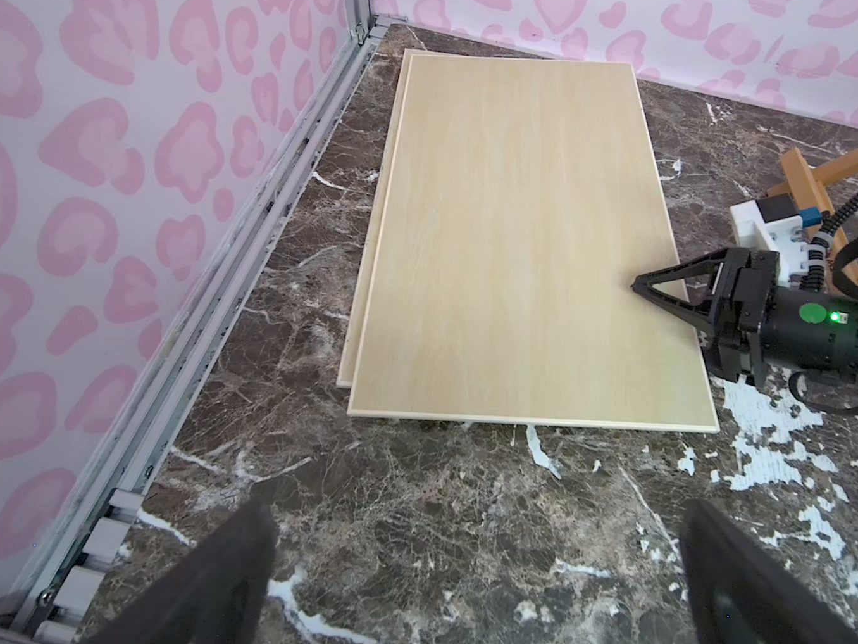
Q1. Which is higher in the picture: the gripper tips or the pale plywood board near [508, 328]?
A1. the pale plywood board near [508, 328]

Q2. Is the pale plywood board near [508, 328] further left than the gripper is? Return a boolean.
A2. false

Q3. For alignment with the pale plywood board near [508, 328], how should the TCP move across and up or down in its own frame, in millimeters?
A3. 31 right, 132 down

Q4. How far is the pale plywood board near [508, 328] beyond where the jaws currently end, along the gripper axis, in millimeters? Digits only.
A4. 274

